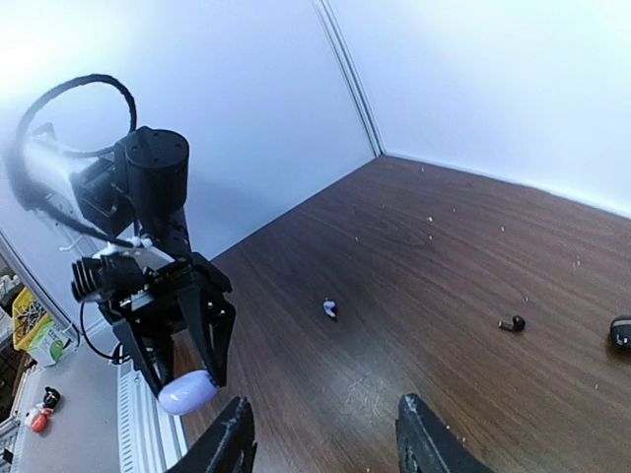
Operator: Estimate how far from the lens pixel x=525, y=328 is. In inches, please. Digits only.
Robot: 13.0
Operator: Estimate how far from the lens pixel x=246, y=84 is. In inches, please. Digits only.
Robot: 29.6
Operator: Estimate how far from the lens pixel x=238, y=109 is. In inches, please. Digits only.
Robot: 30.0
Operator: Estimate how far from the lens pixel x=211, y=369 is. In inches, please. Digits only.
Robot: 8.8
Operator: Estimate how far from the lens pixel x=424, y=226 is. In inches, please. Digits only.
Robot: 22.7
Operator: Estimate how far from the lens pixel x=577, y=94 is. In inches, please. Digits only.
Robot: 15.0
